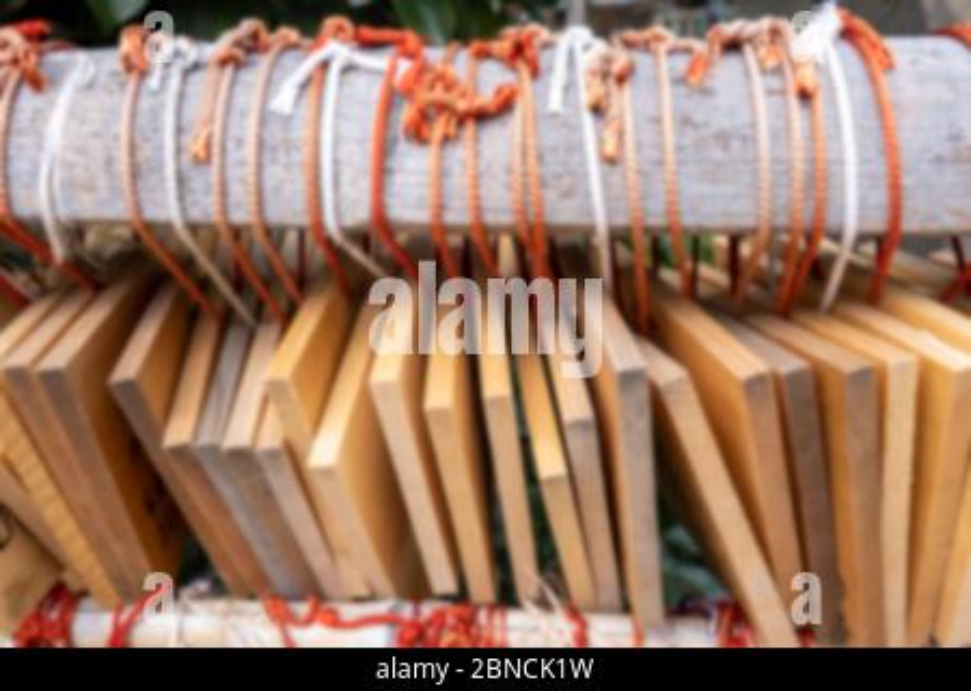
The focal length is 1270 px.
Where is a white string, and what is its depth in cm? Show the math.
Position in the image: (173, 182)
Endpoints: (175, 42), (249, 324)
Apparent size = √((249 − 175)² + (324 − 42)²) = 292 px
Real size ≈ 9.0 cm
Depth = focal length × real size ÷ apparent size = 1270 × 9.0 ÷ 292 = 39.1 cm
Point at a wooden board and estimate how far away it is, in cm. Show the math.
Position in the image: (890, 454)
Endpoints: (868, 333), (903, 644)
Apparent size = √((903 − 868)² + (644 − 333)²) = 313 px
Real size ≈ 9.2 cm
Depth = focal length × real size ÷ apparent size = 1270 × 9.2 ÷ 313 = 37.3 cm
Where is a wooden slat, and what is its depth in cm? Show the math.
Position in the image: (846, 471)
Endpoints: (825, 342), (881, 644)
Apparent size = √((881 − 825)² + (644 − 342)²) = 307 px
Real size ≈ 9.1 cm
Depth = focal length × real size ÷ apparent size = 1270 × 9.1 ÷ 307 = 37.6 cm
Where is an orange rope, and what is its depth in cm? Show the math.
Position in the image: (216, 143)
Endpoints: (223, 37), (277, 320)
Apparent size = √((277 − 223)² + (320 − 37)²) = 288 px
Real size ≈ 8.7 cm
Depth = focal length × real size ÷ apparent size = 1270 × 8.7 ÷ 288 = 38.4 cm
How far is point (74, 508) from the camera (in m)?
0.410
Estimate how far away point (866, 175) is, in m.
0.370
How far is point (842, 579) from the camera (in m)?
0.408
